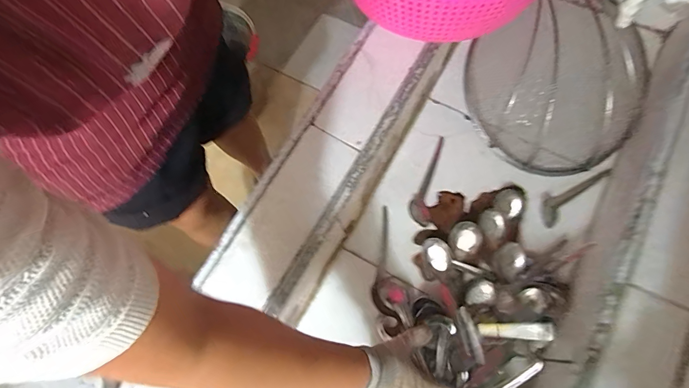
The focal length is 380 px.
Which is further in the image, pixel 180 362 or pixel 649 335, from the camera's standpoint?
pixel 649 335

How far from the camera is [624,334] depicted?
0.41m

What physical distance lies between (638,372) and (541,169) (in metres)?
0.30

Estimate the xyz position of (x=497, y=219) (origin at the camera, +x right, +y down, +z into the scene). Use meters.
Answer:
(0.228, 0.037, 0.572)

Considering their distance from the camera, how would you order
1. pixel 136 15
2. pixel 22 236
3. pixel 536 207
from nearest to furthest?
1. pixel 22 236
2. pixel 136 15
3. pixel 536 207

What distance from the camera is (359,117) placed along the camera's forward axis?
524 mm

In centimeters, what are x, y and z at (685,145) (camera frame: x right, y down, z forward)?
(41.8, -5.9, 47.0)

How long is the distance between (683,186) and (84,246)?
588 millimetres

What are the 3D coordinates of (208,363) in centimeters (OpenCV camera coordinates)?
(-9.9, 12.4, 27.9)

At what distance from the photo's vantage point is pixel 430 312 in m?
0.53

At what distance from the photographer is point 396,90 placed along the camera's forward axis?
0.54 metres

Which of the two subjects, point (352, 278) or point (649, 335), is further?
point (352, 278)

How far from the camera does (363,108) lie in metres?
0.53

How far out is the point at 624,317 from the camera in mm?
415

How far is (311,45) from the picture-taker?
1.38 meters

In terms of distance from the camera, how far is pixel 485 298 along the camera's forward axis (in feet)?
1.75

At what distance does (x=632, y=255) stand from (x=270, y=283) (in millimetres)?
425

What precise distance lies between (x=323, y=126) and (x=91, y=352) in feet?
1.25

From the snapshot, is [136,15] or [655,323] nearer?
[136,15]

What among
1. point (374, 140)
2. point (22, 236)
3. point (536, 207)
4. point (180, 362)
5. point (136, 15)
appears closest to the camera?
point (22, 236)

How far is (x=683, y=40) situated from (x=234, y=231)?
0.77 m

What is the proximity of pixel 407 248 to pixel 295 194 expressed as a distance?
19.5cm

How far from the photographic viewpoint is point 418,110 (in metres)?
0.66
